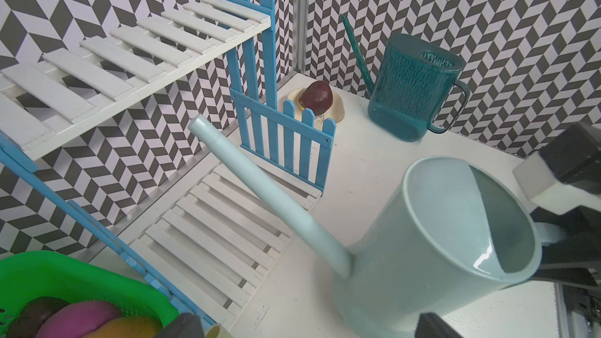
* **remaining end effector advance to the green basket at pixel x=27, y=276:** 14.1 cm
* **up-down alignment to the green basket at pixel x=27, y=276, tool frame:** down 14.6 cm
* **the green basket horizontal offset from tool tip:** left 31.0 cm
